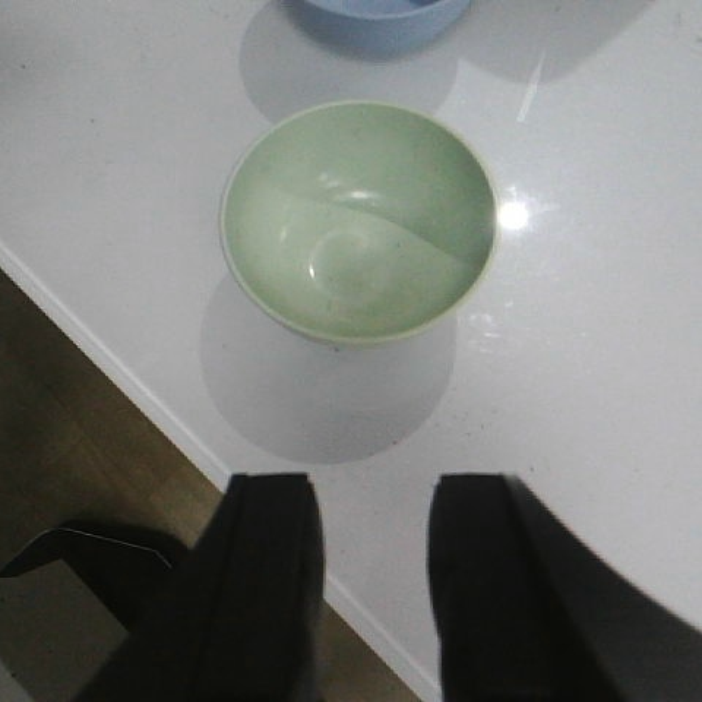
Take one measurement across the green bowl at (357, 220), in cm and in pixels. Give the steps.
Physical span ≈ 13.1 cm
Opposite edges: (221, 223), (495, 223)
Span in pixels = 495 − 221 = 274 px
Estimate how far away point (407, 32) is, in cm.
41.1
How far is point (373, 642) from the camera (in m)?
0.333
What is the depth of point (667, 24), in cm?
46.6
